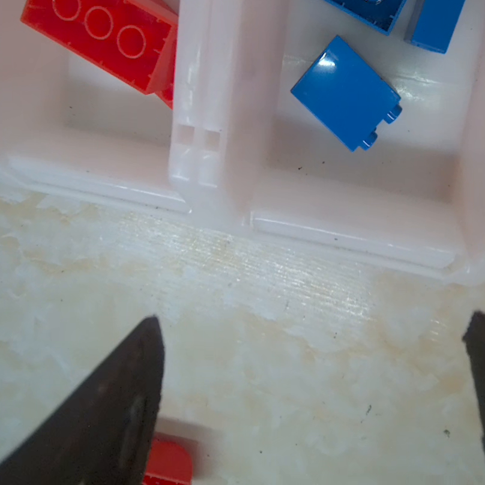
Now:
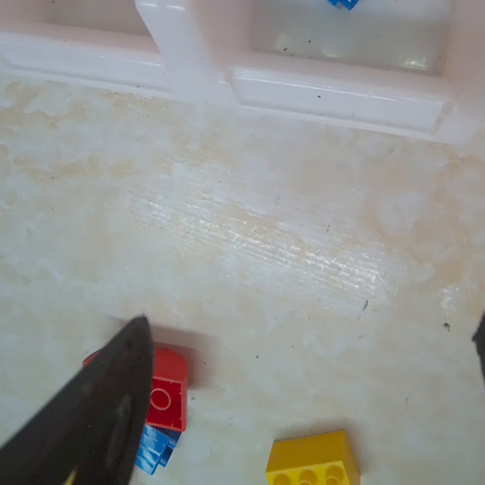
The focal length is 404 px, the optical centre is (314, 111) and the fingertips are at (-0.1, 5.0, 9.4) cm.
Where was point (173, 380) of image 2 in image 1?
[175, 477]
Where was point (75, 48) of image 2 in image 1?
[97, 178]
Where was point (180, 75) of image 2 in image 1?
[201, 214]
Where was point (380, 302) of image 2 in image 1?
[383, 407]
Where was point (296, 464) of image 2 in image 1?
out of view
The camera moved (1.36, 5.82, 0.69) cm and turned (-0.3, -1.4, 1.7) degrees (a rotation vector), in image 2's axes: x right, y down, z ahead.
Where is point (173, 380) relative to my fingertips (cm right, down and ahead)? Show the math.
Match in image 1: (175, 477)
Lens distortion: small
With the camera's turn undone = (175, 477) rotated by (0.3, 1.4, -1.7) degrees = (197, 474)
Shift in y = 474 - 380 = 94 px
Pixels from centre = 474 - 111 = 363 px
Depth = (focal length * move down - pixels from centre * move ahead) / shift = (404 * 5.82 - 363 * 0.69) / 94 = (2351.28 - 250.47) / 94 = 2100.81 / 94 = 22.3 cm
Right of the camera: about -7.8 cm
Down from the camera: about 14.0 cm
Offset = (right, down, depth) - fingertips = (-7.8, 14.0, 22.3) - (-0.1, 5.0, 9.4) = (-7.7, 9.0, 12.9) cm
Would closing now pinch that exact spot? no
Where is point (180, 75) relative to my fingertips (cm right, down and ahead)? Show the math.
Match in image 1: (201, 214)
Lens distortion: small
With the camera's turn undone = (201, 214) rotated by (0.3, 1.4, -1.7) degrees = (215, 214)
Shift in y = 214 - 75 = 139 px
Pixels from centre = 214 - 111 = 103 px
Depth = (focal length * move down - pixels from centre * move ahead) / shift = (404 * 5.82 - 103 * 0.69) / 139 = (2351.28 - 71.07) / 139 = 2280.21 / 139 = 16.4 cm
Right of the camera = (x - centre x) * depth / focal length = (180 - 314) * 16.4 / 404 = -5.4 cm
Down from the camera = (y - centre y) * depth / focal length = (75 - 111) * 16.4 / 404 = -1.5 cm
Offset = (right, down, depth) - fingertips = (-5.4, -1.5, 16.4) - (-0.1, 5.0, 9.4) = (-5.3, -6.5, 7.0) cm
Would closing now pinch that exact spot? no
